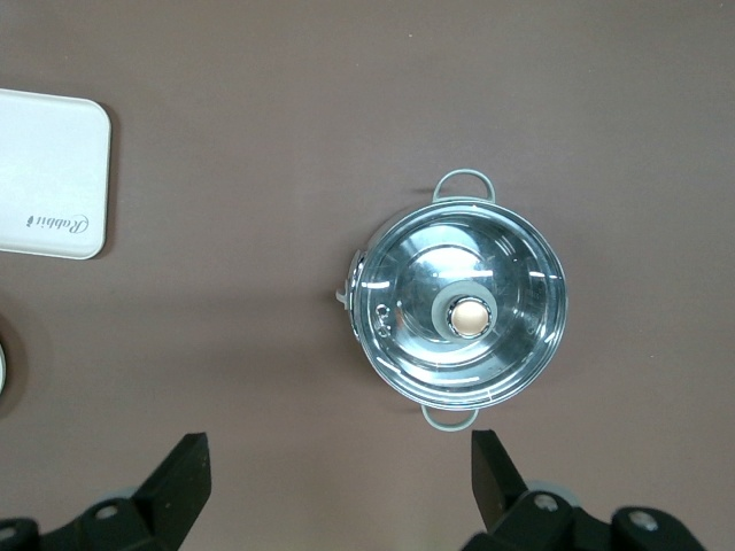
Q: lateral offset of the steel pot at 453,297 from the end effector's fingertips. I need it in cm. 10 centimetres to the right
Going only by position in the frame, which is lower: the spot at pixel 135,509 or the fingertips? the spot at pixel 135,509
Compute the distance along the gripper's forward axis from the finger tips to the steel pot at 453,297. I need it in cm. 30 centimetres
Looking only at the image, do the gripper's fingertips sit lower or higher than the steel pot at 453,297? lower
